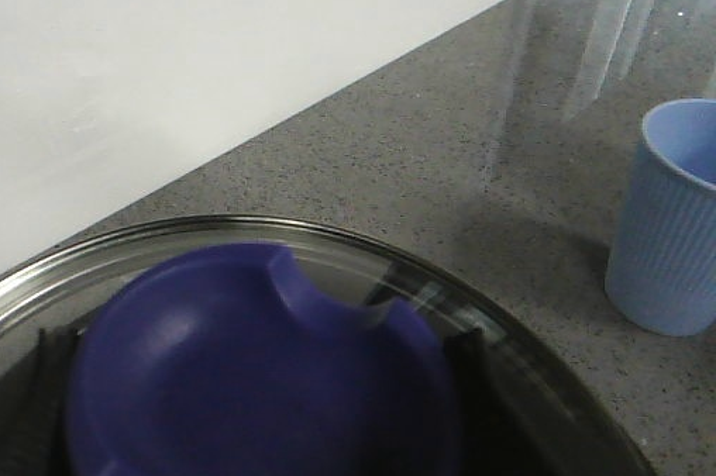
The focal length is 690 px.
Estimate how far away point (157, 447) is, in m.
0.111
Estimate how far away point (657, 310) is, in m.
0.359
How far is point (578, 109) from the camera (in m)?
0.530
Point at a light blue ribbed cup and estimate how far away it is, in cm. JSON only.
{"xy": [661, 271], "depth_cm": 34.6}
